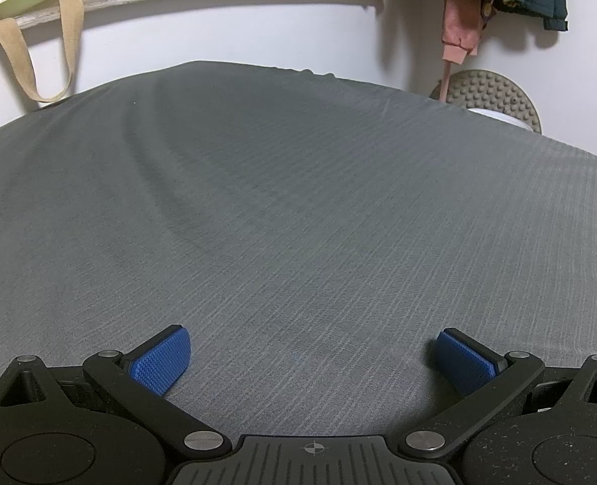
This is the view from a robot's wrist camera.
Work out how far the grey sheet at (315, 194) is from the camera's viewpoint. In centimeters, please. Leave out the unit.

25.4

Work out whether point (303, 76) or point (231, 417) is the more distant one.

point (303, 76)

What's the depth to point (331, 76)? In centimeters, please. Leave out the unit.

49.9

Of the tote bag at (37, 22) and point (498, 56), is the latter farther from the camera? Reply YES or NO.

YES.

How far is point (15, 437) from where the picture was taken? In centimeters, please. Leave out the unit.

5.3

